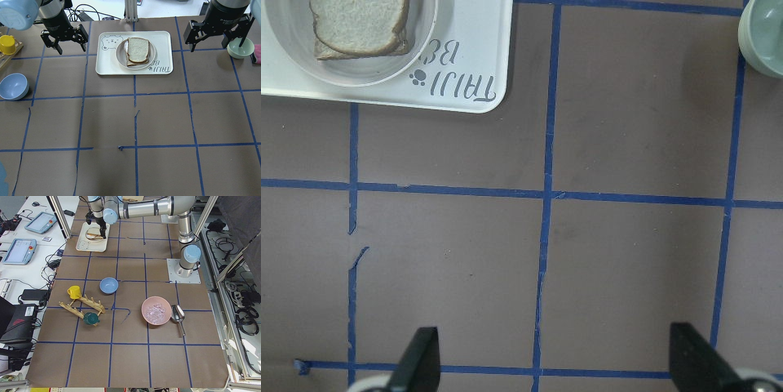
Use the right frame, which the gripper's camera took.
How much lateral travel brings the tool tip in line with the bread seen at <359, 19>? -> left 7.6 in
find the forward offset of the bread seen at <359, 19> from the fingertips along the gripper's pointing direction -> ~11.2 in
